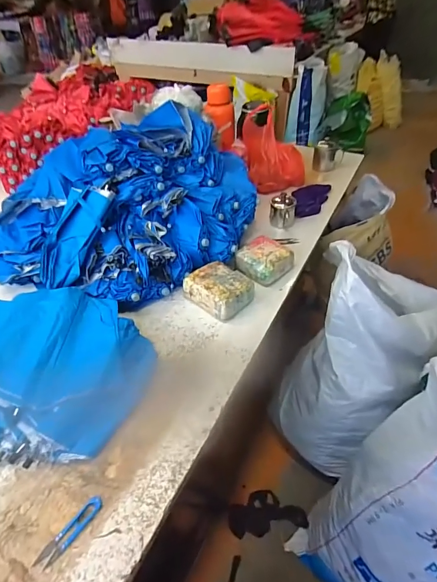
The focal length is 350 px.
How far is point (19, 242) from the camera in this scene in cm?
97.9

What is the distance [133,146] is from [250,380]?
2.968 ft

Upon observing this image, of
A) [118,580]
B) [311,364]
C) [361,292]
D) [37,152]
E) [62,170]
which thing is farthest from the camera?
[37,152]

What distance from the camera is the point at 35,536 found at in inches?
21.68

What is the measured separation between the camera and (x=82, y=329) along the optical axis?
770 millimetres

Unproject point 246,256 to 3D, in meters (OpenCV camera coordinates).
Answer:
(0.076, -0.093, 0.949)

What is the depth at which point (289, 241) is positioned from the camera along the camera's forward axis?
3.472ft

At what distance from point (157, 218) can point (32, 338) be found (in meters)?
0.438

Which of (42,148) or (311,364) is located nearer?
(311,364)

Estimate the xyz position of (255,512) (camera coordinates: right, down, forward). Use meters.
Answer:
(0.129, 0.767, 1.207)

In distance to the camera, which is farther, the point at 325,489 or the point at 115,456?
the point at 325,489

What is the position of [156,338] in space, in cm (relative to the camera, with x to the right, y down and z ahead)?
(-14.6, 11.1, 81.9)

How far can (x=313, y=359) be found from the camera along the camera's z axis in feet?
3.785

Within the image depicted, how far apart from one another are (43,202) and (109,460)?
0.718m

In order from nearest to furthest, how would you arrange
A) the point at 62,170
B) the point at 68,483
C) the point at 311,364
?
the point at 68,483
the point at 62,170
the point at 311,364

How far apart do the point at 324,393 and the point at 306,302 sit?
2.457 feet

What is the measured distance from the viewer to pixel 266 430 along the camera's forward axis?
1346mm

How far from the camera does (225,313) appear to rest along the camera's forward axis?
82.6 cm

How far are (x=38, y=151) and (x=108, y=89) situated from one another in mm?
545

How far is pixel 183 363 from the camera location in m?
0.764

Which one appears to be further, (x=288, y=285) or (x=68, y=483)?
(x=288, y=285)

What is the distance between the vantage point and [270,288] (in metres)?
0.920

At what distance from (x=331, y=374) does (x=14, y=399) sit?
0.825 metres
